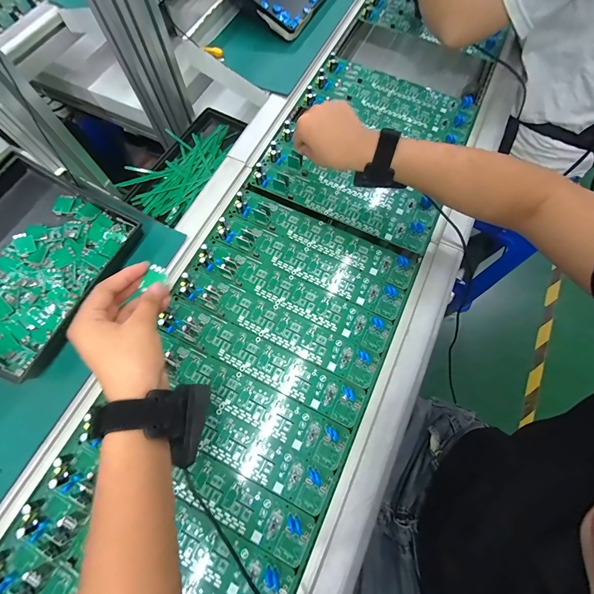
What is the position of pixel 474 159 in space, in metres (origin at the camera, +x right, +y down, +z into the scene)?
(0.186, -0.145, 0.305)

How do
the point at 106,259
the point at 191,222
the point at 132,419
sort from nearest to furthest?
1. the point at 132,419
2. the point at 106,259
3. the point at 191,222

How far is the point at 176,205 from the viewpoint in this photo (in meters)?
0.531

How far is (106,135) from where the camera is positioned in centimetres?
122.3

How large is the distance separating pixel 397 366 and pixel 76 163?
534 millimetres

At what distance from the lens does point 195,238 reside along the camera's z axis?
1.333ft

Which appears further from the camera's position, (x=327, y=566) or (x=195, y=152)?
(x=195, y=152)

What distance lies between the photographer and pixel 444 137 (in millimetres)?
479

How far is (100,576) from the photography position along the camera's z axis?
17.2cm

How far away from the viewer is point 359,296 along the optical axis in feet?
1.288

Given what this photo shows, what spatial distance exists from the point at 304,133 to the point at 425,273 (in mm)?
237

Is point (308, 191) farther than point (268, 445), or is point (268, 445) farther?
point (308, 191)

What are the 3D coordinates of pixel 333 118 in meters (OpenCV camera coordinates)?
(0.041, -0.203, 0.330)

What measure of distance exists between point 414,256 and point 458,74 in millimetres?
555

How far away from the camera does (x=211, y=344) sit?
36.9cm

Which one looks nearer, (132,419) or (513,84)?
(132,419)

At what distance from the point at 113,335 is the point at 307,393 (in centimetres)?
21.6

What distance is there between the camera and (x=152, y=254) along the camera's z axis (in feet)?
1.309

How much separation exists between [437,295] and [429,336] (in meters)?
0.056

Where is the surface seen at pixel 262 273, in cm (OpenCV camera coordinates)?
(-4.7, -3.3, 40.2)

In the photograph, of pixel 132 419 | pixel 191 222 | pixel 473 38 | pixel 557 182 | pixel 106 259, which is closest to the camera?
pixel 132 419

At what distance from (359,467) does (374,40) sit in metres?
0.934

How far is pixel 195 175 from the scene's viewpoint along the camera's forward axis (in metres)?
0.550
